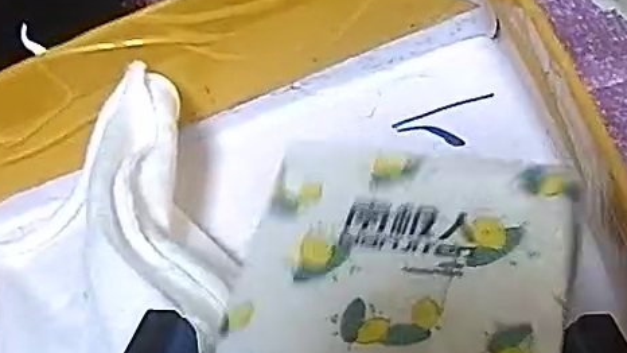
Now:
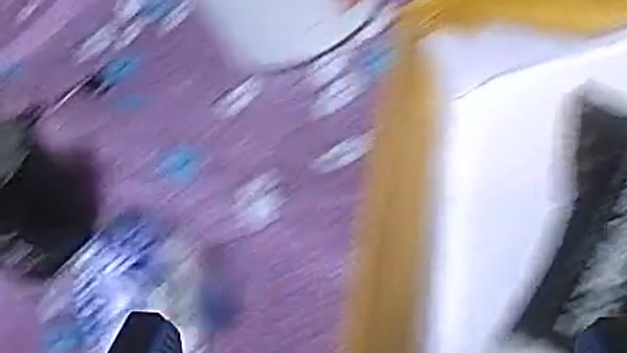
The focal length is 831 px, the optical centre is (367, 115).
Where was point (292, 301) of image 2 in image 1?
out of view
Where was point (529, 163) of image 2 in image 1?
out of view
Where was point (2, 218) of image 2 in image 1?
out of view
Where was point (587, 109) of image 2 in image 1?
out of view
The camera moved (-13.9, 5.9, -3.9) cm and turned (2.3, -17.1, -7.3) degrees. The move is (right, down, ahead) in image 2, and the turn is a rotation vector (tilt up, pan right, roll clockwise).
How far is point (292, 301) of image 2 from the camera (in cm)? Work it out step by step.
In image 1: out of view, so can't triangulate
Estimated depth ≈ 28.2 cm
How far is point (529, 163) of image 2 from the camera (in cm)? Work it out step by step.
In image 1: out of view, so can't triangulate
Estimated depth ≈ 27.1 cm
